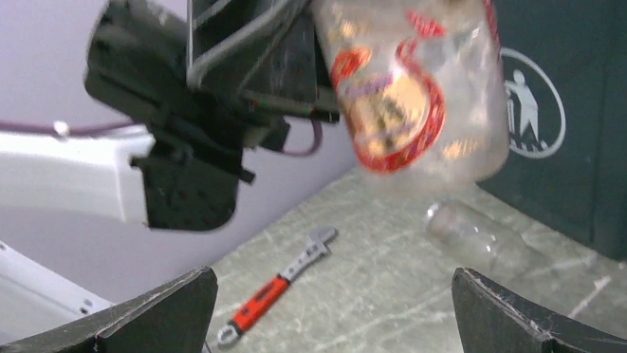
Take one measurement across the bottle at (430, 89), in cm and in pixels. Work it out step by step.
True span ≈ 5.6 cm
Edge pixels: (337, 102), (502, 80)
Span in the image = sqrt((502 - 337)^2 + (102 - 80)^2) = 166 px
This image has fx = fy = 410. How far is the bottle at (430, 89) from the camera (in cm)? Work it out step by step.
Distance = focal length * true span / span in the image = 410 * 5.6 / 166 = 13.8 cm
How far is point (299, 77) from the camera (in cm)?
19.1
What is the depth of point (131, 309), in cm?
10.0
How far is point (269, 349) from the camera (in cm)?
56.4
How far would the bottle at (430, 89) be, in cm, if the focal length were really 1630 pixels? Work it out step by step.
Distance = focal length * true span / span in the image = 1630 * 5.6 / 166 = 55.0 cm
